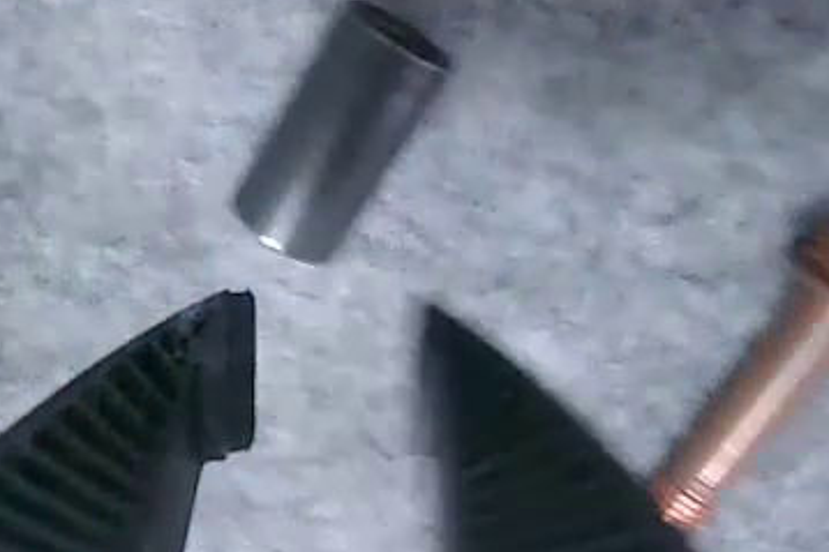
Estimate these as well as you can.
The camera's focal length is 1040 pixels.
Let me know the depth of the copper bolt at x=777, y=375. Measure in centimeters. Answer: 15.3 cm
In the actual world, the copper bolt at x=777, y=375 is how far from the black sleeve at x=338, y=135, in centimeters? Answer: 7.4 cm
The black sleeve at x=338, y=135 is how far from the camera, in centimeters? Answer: 14.0 cm
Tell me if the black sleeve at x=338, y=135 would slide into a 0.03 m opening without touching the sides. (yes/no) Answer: Yes
